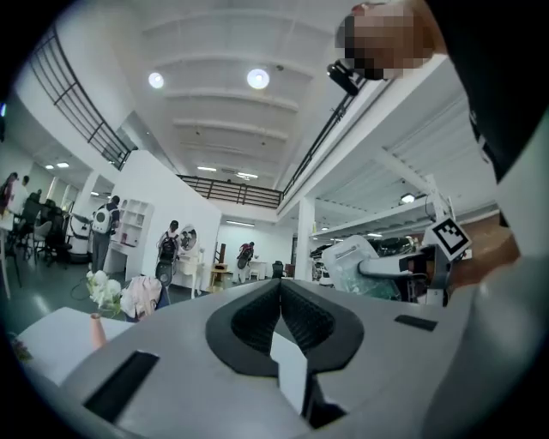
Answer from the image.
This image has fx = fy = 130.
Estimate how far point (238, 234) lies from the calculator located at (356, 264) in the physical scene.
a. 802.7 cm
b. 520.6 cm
b.
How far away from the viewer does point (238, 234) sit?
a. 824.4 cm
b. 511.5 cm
b.
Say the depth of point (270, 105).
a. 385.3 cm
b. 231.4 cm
a.
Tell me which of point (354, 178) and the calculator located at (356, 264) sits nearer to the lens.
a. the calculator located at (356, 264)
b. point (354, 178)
a.
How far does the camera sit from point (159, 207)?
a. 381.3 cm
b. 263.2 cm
b.
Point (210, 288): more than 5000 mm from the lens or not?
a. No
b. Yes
a.
